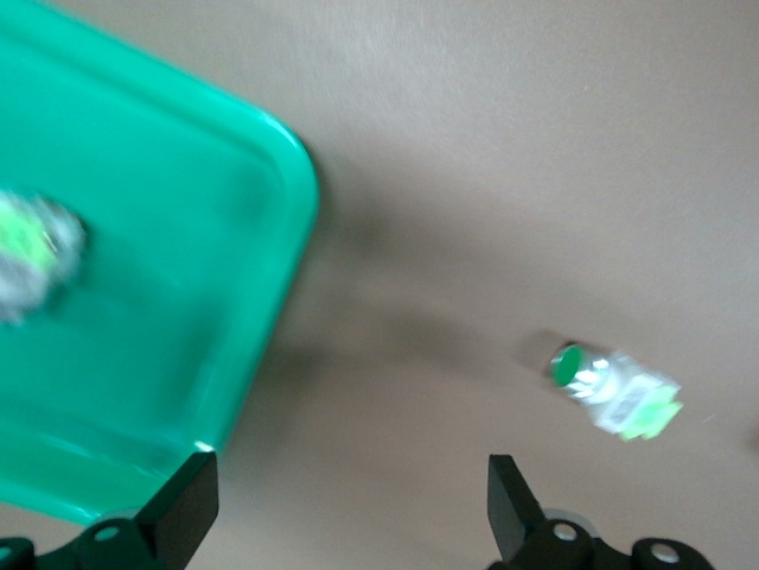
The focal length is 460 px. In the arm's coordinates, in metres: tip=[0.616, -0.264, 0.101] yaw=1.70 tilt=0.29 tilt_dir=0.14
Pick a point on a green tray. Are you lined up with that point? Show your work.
Green tray: at (179, 238)
Going straight down, the gripper lands at: (364, 325)
Gap right in the picture ≈ -0.100 m
Gap up in the picture ≈ 0.054 m
Picture right, in the arm's axes = (cos(yaw), sin(yaw)) = (cos(1.70), sin(1.70)) = (-0.129, 0.992)
Picture up, in the arm's axes = (-sin(yaw), cos(yaw)) = (-0.992, -0.129)
Move = gap right · picture right + gap up · picture up = -0.100 · (-0.129, 0.992) + 0.054 · (-0.992, -0.129) = (-0.041, -0.106) m
New position = tip + move = (0.616, -0.264) + (-0.041, -0.106) = (0.575, -0.370) m
Distance to move = √((-0.041)² + (-0.106)²) = 0.114 m
Lined up (within 0.02 m)? 0.114 ≥ 0.02, so no
